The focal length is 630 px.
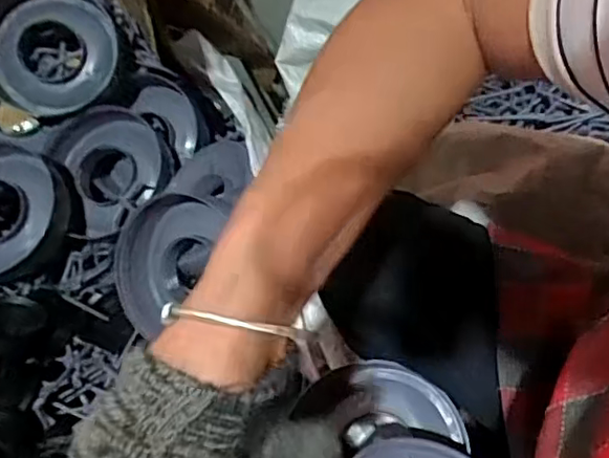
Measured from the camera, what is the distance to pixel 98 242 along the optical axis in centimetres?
79.9

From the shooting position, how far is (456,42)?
292 mm

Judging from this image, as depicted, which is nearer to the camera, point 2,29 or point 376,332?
point 376,332

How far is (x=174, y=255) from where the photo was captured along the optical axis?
666 millimetres

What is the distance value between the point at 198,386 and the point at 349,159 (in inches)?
4.42

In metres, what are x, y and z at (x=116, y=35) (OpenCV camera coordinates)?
(-0.233, -0.246, 0.843)

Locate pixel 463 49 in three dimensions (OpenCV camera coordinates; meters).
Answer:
(0.076, -0.086, 0.291)

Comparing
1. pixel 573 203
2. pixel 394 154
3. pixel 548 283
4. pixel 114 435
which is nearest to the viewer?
pixel 114 435

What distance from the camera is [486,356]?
43.6 cm

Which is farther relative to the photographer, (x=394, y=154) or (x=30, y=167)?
(x=30, y=167)

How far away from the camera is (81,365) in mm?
719

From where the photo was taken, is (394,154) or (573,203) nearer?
(394,154)

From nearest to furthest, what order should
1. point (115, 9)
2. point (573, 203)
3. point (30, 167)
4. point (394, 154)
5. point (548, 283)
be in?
1. point (394, 154)
2. point (548, 283)
3. point (573, 203)
4. point (30, 167)
5. point (115, 9)

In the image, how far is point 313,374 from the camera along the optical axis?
601mm

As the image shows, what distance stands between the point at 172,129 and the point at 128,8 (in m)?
0.175

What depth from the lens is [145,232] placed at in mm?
667

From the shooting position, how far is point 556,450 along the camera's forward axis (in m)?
0.274

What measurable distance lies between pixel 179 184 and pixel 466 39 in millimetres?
488

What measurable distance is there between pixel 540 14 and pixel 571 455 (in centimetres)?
19.1

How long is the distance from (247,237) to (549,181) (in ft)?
1.296

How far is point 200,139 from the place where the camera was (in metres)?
0.859

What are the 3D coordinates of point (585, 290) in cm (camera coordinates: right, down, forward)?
(20.3, 4.5, 42.7)

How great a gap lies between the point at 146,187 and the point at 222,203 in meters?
0.171
